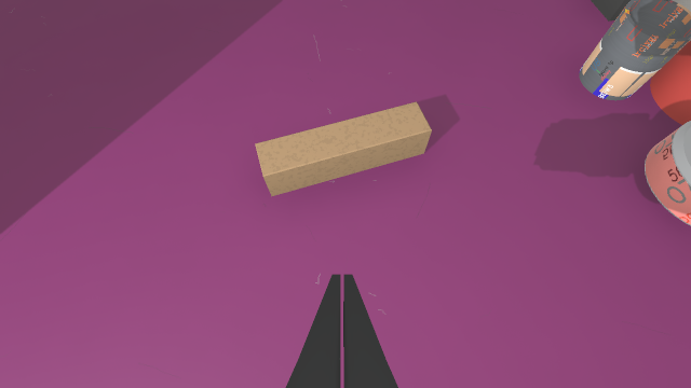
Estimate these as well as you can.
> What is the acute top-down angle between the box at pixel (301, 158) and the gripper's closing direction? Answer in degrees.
approximately 18°
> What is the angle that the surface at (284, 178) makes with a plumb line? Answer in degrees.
approximately 0°
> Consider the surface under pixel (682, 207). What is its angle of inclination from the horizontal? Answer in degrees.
approximately 90°
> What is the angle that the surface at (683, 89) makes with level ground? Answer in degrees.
approximately 88°
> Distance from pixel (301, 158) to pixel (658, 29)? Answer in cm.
approximately 30.9 cm
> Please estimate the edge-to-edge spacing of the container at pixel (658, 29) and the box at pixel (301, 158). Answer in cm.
approximately 16.4 cm
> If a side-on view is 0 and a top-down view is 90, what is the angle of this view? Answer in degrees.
approximately 63°
